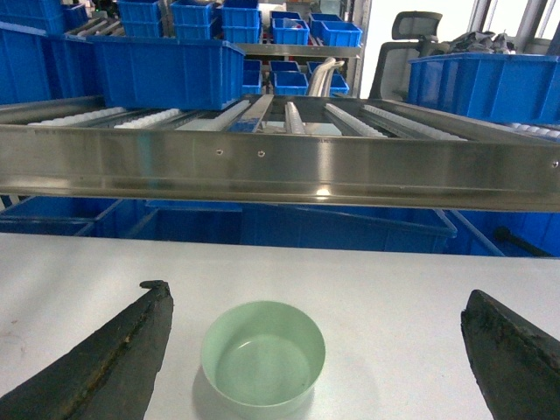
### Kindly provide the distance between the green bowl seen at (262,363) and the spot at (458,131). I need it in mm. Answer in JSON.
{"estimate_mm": 692}

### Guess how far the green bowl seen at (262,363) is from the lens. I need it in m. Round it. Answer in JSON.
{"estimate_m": 0.37}

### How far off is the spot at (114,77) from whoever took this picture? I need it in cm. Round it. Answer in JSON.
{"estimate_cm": 90}

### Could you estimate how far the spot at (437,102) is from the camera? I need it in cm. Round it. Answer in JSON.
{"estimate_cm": 107}

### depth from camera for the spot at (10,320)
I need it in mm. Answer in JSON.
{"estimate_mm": 406}

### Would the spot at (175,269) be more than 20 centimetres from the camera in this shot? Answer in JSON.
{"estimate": true}

